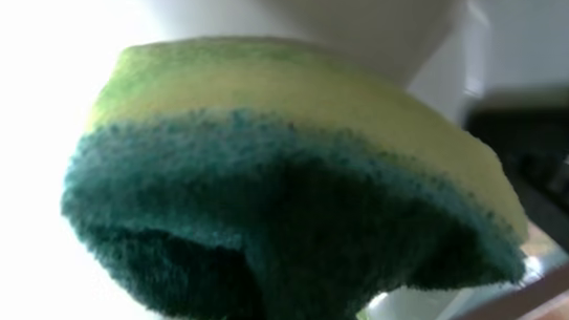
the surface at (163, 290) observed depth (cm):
8.3
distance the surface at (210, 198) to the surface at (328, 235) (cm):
2.4
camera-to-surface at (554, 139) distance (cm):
7.8
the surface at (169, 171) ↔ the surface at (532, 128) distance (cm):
8.5
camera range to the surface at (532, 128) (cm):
8.1
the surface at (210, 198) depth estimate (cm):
6.6
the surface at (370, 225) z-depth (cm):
6.4
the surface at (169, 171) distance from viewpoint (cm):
6.5
